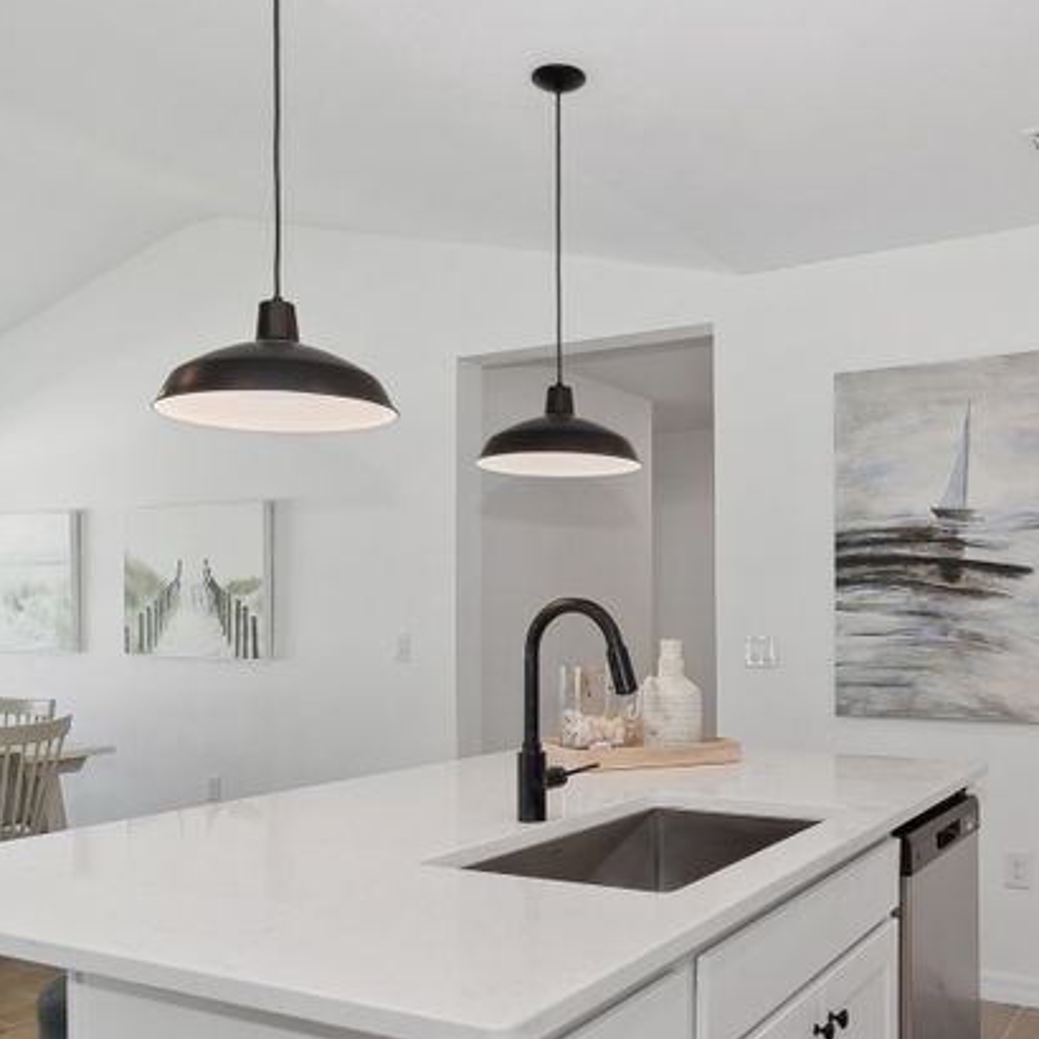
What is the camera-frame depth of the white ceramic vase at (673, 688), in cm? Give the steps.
Edge pixels: (663, 639), (676, 746)
Physical span across the line of sight ≈ 27.0 cm
Span in the image = √((676 - 663)² + (746 - 639)²) = 108 px
Focal length ≈ 1190 px
Depth = focal length × physical span / span in the image = 1190 × 27.0 / 108 = 297.5 cm
